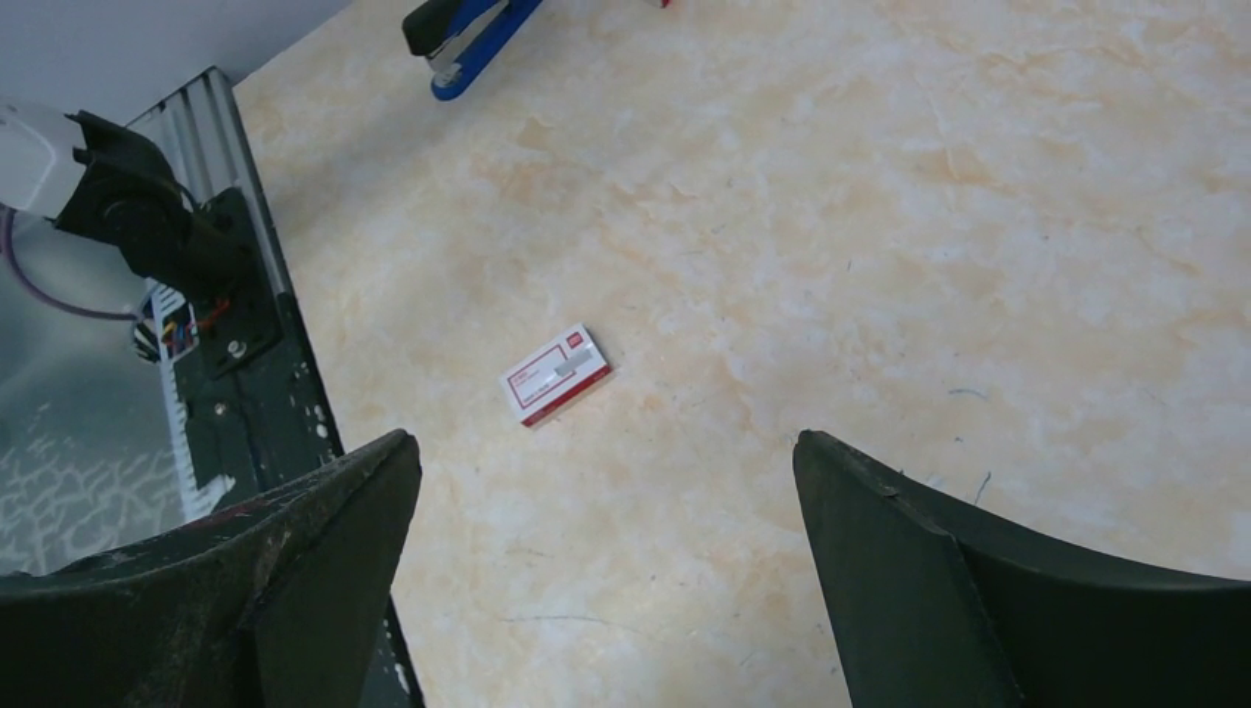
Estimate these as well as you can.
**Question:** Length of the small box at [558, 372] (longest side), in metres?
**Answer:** roughly 0.068m

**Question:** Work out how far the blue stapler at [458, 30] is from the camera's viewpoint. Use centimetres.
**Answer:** roughly 53.6cm

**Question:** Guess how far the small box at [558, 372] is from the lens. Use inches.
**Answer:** roughly 16.5in

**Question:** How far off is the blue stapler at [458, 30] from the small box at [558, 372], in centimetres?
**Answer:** roughly 32.5cm

